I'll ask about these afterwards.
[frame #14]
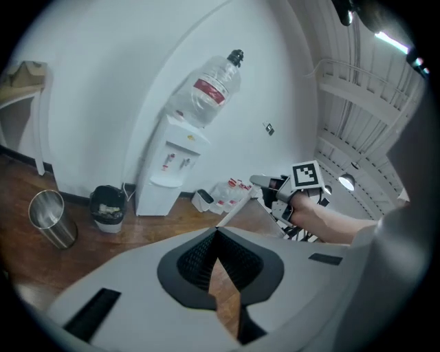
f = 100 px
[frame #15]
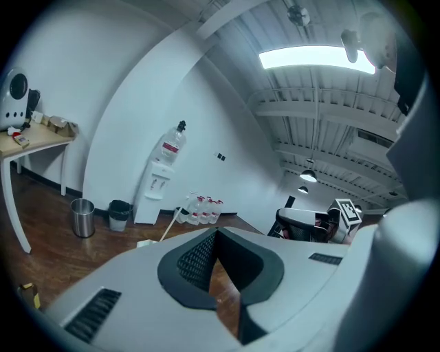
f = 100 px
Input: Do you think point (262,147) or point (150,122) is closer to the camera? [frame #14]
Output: point (150,122)
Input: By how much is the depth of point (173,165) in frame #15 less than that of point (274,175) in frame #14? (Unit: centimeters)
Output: 88 centimeters
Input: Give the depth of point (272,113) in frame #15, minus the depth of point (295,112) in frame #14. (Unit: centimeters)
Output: 68 centimeters
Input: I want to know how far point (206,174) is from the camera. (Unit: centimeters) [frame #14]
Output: 126 centimeters
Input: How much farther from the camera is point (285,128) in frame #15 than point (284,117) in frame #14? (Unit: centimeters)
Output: 129 centimeters
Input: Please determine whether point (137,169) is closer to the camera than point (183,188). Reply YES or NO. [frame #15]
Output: YES
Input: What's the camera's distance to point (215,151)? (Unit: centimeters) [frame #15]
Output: 196 centimeters
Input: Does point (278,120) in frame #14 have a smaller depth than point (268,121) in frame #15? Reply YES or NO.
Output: YES
